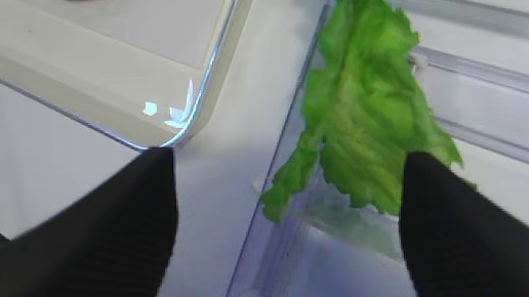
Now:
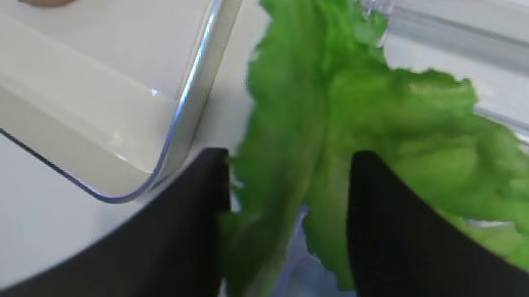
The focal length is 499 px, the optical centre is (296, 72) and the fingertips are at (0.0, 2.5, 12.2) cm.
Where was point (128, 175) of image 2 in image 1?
[157, 134]
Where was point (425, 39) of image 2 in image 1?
[409, 8]
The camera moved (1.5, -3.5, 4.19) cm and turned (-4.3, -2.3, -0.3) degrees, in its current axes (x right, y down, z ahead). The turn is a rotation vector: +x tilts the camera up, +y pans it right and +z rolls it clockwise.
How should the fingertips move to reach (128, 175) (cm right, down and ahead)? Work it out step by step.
In image 1: (157, 134)
Lens distortion: small
Corrected for the turn = (157, 134) rotated by (4.3, 2.3, 0.3) degrees = (179, 95)
Disparity in y = 95 - 175 = -80 px
Pixels from centre = 95 - 72 = 23 px
Depth = (focal length * move down - pixels from centre * move ahead) / disparity = (499 * (-3.5) - 23 * 4.19) / (-80) = (-1746.5 - 96.37) / (-80) = -1842.87 / (-80) = 23.0 cm
Right of the camera = (x - centre x) * depth / focal length = (128 - 296) * 23.0 / 499 = -7.7 cm
Down from the camera = (y - centre y) * depth / focal length = (175 - 72) * 23.0 / 499 = 4.7 cm
Offset = (right, down, depth) - fingertips = (-7.7, 4.7, 23.0) - (0.0, 2.5, 12.2) = (-7.7, 2.2, 10.8) cm
Between the fingers? no
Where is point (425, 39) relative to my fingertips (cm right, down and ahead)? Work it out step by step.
In image 1: (409, 8)
Lens distortion: small
Corrected for the turn = (409, 8) rotated by (4.3, 2.3, 0.3) degrees = (432, -31)
Disparity in y = -31 - 39 = -70 px
Pixels from centre = -31 - 72 = -103 px
Depth = (focal length * move down - pixels from centre * move ahead) / disparity = (499 * (-3.5) - (-103) * 4.19) / (-70) = (-1746.5 - (-431.57)) / (-70) = -1314.93 / (-70) = 18.8 cm
Right of the camera = (x - centre x) * depth / focal length = (425 - 296) * 18.8 / 499 = 4.9 cm
Down from the camera = (y - centre y) * depth / focal length = (39 - 72) * 18.8 / 499 = -1.2 cm
Offset = (right, down, depth) - fingertips = (4.9, -1.2, 18.8) - (0.0, 2.5, 12.2) = (4.9, -3.7, 6.6) cm
Between the fingers? no
